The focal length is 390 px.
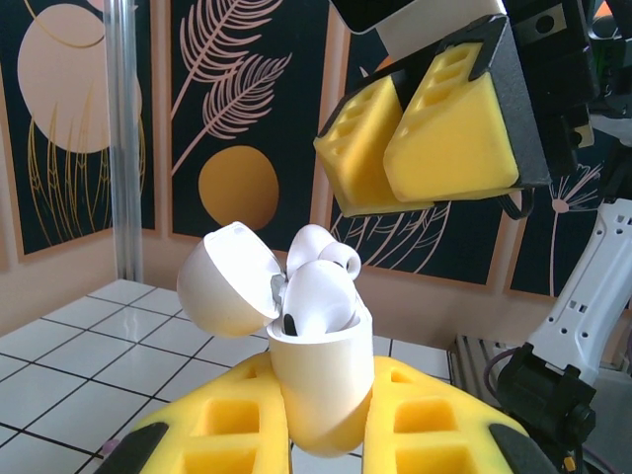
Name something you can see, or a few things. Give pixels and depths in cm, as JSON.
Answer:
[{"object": "white charging case", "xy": [321, 379], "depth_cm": 7.5}]

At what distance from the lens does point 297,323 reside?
0.079 m

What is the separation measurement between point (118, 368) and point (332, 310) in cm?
59.2

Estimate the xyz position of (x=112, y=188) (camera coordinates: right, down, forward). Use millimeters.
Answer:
(-430, -109, 827)

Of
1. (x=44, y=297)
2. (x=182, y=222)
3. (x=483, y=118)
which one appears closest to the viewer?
(x=483, y=118)

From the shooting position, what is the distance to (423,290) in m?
0.762

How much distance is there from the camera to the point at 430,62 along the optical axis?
0.540ft

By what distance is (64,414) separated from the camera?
0.475 metres

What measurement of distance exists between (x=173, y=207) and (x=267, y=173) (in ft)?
0.758

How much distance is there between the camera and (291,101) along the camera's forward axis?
2.405ft

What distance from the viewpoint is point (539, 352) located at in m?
0.416

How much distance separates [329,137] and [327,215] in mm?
629

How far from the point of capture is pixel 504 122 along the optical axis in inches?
4.37

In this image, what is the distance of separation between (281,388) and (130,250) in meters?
0.895

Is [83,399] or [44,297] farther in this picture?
[44,297]

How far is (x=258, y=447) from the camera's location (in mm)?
61

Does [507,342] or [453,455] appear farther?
[507,342]

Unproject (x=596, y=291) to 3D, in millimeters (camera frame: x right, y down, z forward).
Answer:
(292, 54, 399)
